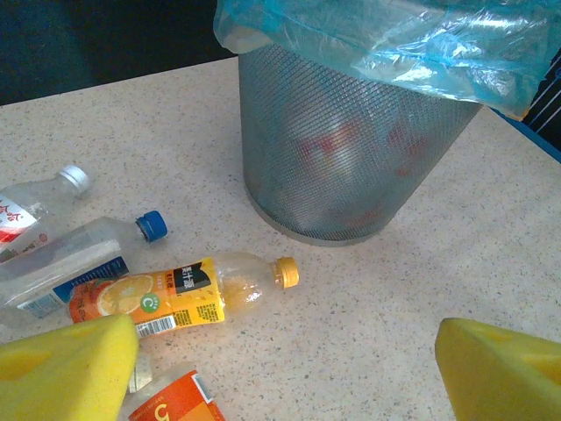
Query: If the image were mistakenly rotated a full 360 degrees, which side of centre would the blue-capped bottle at (39, 280) land on, left or right?
Result: left
Query: If this photo were flipped top-to-bottom, on which side would the blue-capped bottle at (39, 280) appear, right or left?
Result: left
